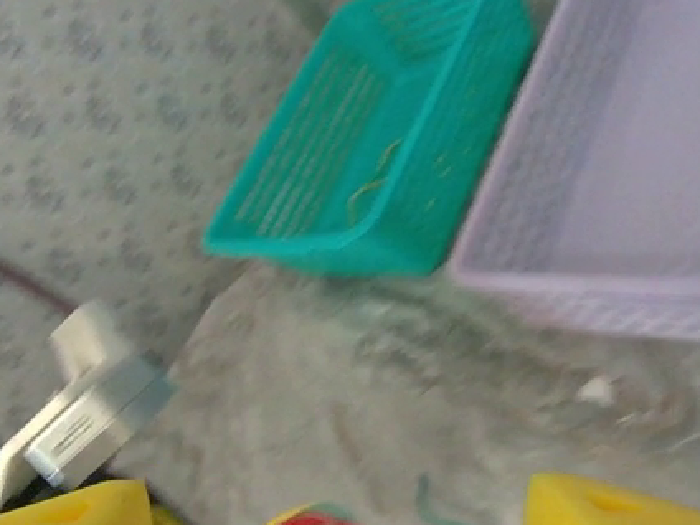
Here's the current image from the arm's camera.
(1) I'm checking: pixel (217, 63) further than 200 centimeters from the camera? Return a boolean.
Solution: false
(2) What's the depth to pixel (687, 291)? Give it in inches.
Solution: About 11.6 inches.
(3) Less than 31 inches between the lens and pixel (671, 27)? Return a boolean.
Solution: true
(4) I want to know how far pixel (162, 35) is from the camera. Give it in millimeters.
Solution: 795 millimeters.
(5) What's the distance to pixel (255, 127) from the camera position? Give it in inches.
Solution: That's 34.7 inches.
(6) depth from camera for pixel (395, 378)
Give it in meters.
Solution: It's roughly 0.507 meters from the lens.
